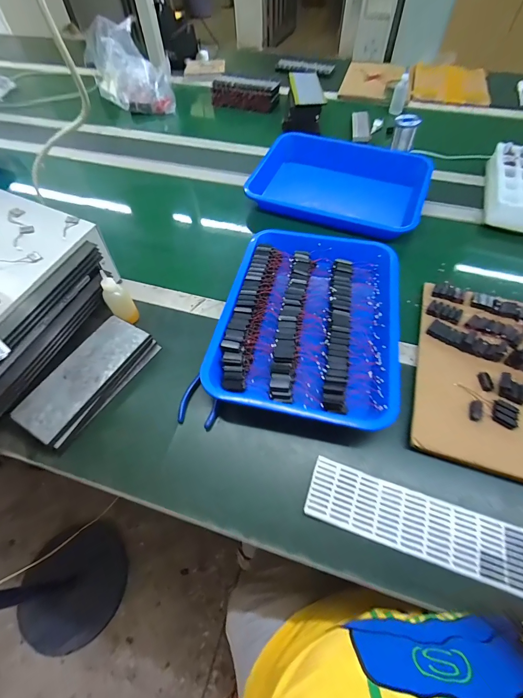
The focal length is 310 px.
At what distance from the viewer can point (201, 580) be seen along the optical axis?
944 mm

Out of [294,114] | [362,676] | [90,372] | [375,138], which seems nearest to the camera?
[362,676]

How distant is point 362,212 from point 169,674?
136.3cm

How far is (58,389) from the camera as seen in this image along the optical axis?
1.412ft

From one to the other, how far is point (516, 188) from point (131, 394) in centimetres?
83.6

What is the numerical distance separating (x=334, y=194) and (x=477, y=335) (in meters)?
0.53

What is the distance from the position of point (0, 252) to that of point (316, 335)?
1.530 ft

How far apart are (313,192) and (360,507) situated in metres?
0.76

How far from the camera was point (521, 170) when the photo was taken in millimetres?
699

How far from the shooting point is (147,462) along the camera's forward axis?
0.48 meters

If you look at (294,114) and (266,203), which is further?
(294,114)

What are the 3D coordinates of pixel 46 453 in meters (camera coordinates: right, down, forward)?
(-0.296, 0.144, 0.415)

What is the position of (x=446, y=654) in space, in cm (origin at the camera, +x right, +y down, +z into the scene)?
(14.1, 23.4, 22.6)

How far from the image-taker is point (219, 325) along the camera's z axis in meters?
0.47

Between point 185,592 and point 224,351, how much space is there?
912 mm

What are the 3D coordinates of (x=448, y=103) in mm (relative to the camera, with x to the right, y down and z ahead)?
(641, -835, 1081)

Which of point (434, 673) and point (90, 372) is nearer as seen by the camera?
point (434, 673)

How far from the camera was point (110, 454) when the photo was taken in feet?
1.49

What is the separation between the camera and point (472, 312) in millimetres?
502

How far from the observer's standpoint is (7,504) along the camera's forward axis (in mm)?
1036

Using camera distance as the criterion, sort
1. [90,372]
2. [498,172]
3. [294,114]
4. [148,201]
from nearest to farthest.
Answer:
[90,372]
[498,172]
[294,114]
[148,201]

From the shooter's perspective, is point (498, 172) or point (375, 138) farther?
point (375, 138)

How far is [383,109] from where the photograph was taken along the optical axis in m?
0.96
